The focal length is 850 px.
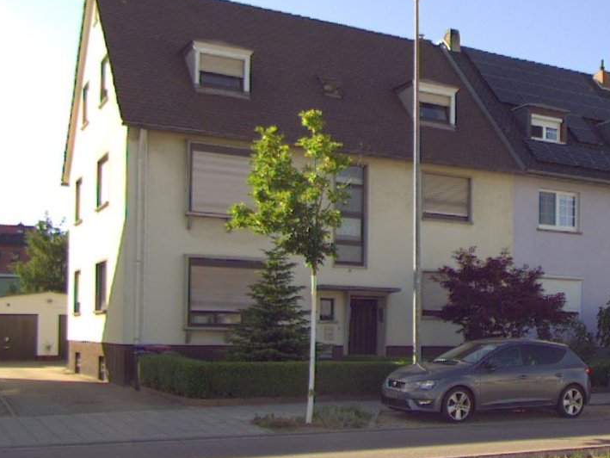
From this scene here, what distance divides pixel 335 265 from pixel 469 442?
13.8 meters

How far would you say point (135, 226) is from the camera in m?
22.4

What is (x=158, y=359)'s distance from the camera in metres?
18.1

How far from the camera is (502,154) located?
1063 inches

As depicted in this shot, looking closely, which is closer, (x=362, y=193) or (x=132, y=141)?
(x=132, y=141)

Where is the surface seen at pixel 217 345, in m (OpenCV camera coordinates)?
(-2.05, 2.67, 20.38)

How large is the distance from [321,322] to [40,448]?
14.1 meters

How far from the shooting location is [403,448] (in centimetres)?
1032

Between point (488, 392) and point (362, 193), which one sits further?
point (362, 193)

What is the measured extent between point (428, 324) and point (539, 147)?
7.00 meters

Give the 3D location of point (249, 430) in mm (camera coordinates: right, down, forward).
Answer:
(-831, 2911, 12783)

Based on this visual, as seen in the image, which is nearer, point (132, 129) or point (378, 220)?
point (132, 129)

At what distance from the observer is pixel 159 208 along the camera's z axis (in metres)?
22.8

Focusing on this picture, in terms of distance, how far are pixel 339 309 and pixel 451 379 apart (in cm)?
975

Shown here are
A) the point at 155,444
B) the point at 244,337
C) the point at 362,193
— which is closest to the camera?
the point at 155,444

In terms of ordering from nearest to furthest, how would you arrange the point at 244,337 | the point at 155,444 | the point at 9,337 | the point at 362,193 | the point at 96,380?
the point at 155,444
the point at 244,337
the point at 96,380
the point at 362,193
the point at 9,337

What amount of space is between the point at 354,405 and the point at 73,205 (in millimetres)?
17897

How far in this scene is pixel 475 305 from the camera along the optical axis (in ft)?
70.7

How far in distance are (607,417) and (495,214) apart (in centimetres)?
1316

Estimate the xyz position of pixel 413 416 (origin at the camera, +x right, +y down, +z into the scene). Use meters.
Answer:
(1.88, 3.12, 14.44)

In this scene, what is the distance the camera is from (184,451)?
33.9ft

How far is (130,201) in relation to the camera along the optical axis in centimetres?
2246

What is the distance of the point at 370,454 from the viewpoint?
383 inches
